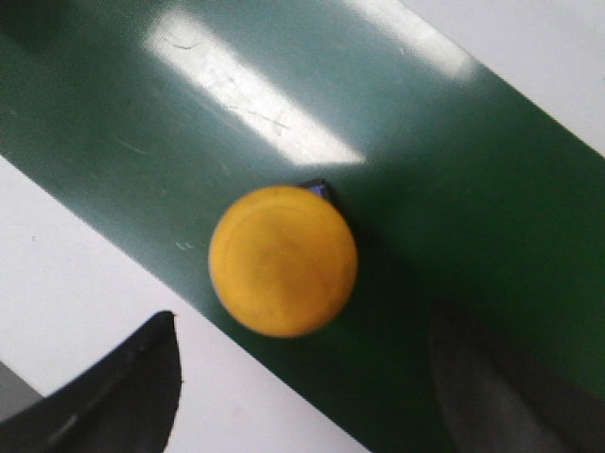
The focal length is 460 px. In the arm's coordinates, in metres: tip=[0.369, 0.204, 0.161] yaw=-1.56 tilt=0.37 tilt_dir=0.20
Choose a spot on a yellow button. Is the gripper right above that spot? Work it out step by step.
Yellow button: at (285, 260)
Spot straight below the gripper: (309, 338)
Gap right in the picture ≈ -0.006 m
Gap up in the picture ≈ 0.021 m
Picture right, in the arm's axes = (cos(yaw), sin(yaw)) = (cos(-1.56), sin(-1.56)) = (0.011, -1.000)
Picture up, in the arm's axes = (-sin(yaw), cos(yaw)) = (1.000, 0.011)
Move = gap right × picture right + gap up × picture up = -0.006 × (0.011, -1.000) + 0.021 × (1.000, 0.011) = (0.021, 0.006) m
Target = tip + move = (0.369, 0.204) + (0.021, 0.006) = (0.390, 0.210) m
Length of the move = √(0.021² + 0.006²) = 0.022 m
Lined up (within 0.02 m)? 0.022 ≥ 0.02, so no
